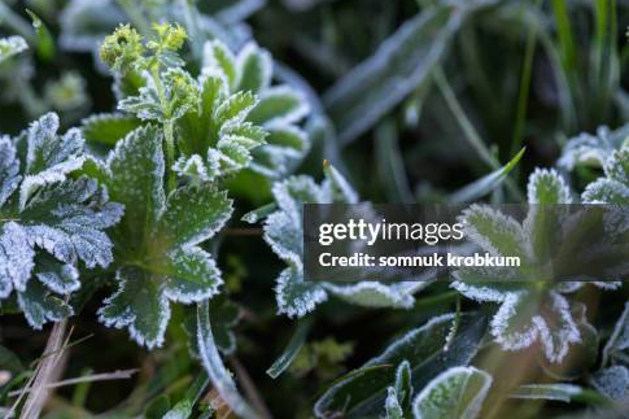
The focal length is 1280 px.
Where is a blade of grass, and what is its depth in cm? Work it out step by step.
Pixel: (468, 127)
Opposite edges: (433, 73), (518, 196)
Span in pixels = √((518 - 433)² + (196 - 73)²) = 150 px
Real span ≈ 3.8 cm
Distance from the camera = focal length · real span / span in pixels = 1280 · 3.8 / 150 = 32.4 cm
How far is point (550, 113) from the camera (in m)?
0.378
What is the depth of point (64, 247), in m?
0.278
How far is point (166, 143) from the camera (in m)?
0.293
